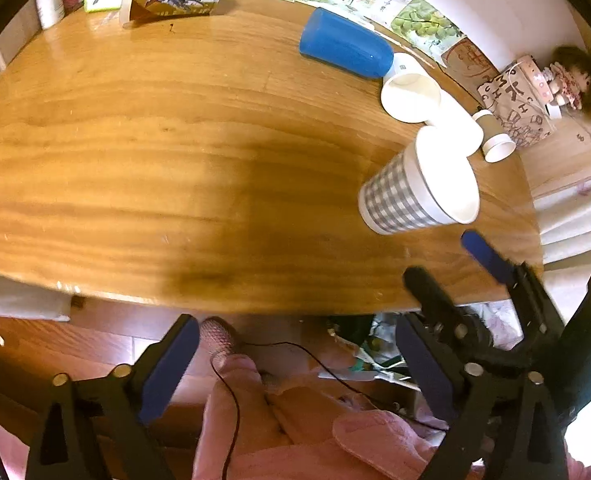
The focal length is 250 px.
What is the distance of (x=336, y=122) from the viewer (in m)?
0.22

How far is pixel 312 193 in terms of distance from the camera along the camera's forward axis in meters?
0.20

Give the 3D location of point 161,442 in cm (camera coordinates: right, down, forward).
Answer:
(-50.5, 75.4, 61.7)

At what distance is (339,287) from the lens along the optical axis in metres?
0.19

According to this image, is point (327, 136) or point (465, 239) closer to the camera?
point (465, 239)

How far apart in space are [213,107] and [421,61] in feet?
1.41

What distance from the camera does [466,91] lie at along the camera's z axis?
16.26 inches

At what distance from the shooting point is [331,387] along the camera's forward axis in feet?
2.97

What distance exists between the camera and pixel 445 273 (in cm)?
23.6

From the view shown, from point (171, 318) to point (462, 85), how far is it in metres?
1.07

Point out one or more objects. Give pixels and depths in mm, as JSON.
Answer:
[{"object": "checked cup", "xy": [414, 185], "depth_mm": 139}, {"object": "bench", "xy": [130, 144], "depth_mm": 150}]

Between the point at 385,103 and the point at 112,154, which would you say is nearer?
the point at 112,154

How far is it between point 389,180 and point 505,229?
34.2 centimetres

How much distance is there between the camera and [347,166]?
0.700ft

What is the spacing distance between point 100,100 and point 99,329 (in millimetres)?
819

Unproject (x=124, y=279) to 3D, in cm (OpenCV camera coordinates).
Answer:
(-10.9, 2.4, 13.4)

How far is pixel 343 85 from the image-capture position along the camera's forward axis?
0.24 meters

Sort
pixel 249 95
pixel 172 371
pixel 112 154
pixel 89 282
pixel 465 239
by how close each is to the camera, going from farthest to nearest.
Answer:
pixel 249 95 > pixel 465 239 > pixel 112 154 > pixel 89 282 > pixel 172 371
